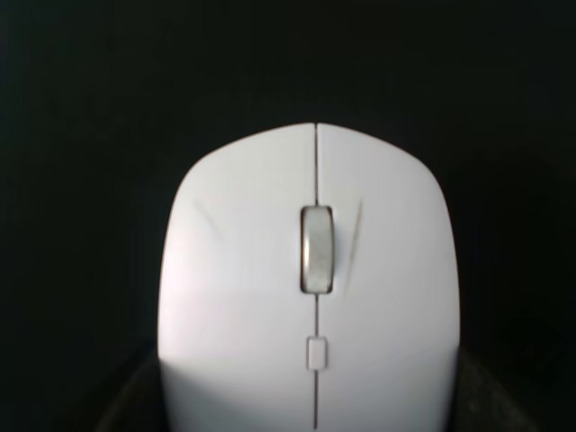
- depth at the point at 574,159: 154 millimetres
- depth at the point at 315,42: 155 millimetres
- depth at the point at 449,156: 159 millimetres
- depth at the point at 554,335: 171 millimetres
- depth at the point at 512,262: 166 millimetres
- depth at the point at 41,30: 162 millimetres
